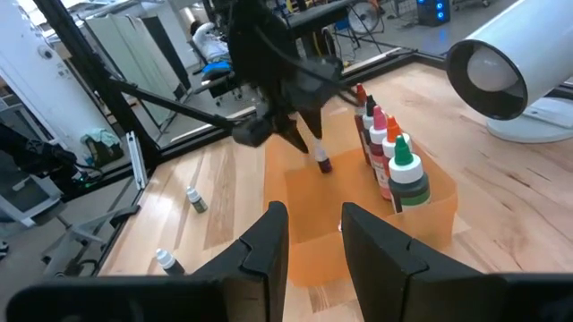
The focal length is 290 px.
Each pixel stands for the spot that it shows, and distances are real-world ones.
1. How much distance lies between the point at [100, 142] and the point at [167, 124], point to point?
0.8 meters
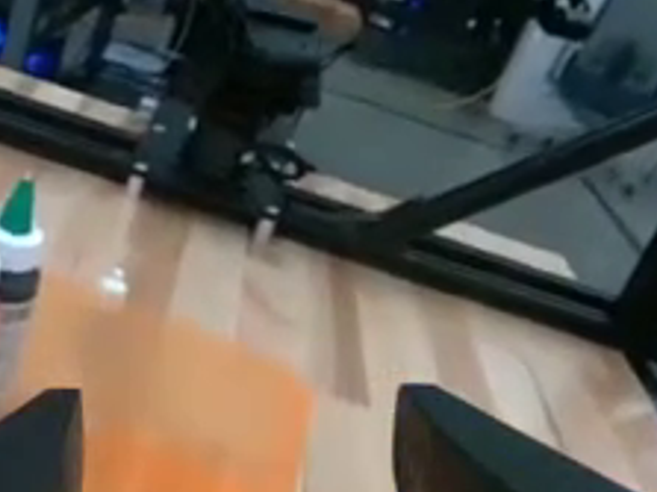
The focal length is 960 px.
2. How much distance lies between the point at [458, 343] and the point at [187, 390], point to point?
0.3 meters
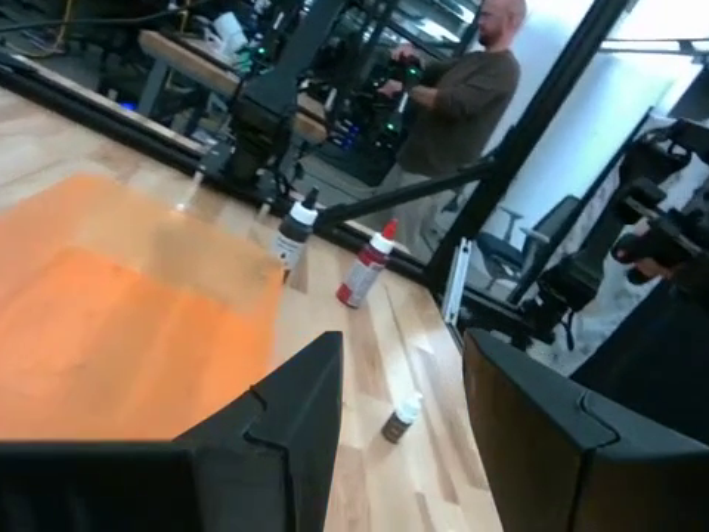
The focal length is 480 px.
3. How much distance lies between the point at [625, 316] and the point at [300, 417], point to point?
2.7 meters
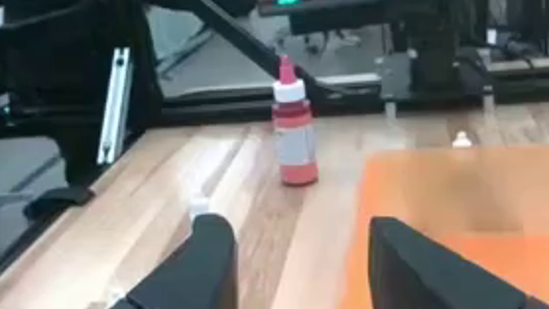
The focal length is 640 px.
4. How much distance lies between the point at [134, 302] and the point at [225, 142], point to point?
0.6 meters
